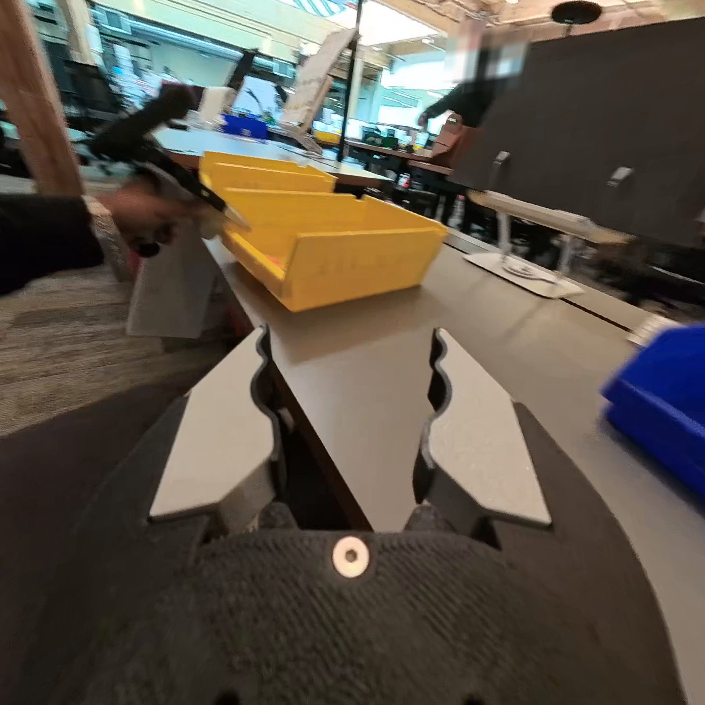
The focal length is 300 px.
Prompt: Tell me how far into the scene pixel column 273, row 465 sits, measured from the camera.
(A) 0.03 metres
(B) 0.02 metres
(C) 0.07 metres
(D) 0.04 metres
Response: C

Prompt: Estimate depth: pixel column 427, row 357.
(A) 0.78 metres
(B) 0.35 metres
(C) 0.16 metres
(D) 1.70 metres
Response: B

Prompt: Can you tell me whether pixel column 46, row 163 or pixel column 107, row 54 is closer to the camera?
(A) pixel column 46, row 163
(B) pixel column 107, row 54
Response: A

Prompt: Relative to the camera, is pixel column 183, row 15 farther off than pixel column 642, row 263?
(A) Yes
(B) No
Response: A

Prompt: Along the viewing direction, how far away is pixel column 19, row 213?
(A) 0.28 metres
(B) 0.49 metres
Response: A

Prompt: Between pixel column 273, row 465 and pixel column 642, row 263, what's the distance?
(A) 1.19 metres
(B) 2.44 metres
(C) 5.03 metres
Response: B

Prompt: Length of the straight line joining pixel column 46, row 163 and pixel column 427, row 357?
(A) 2.12 metres
(B) 4.27 metres
Response: A

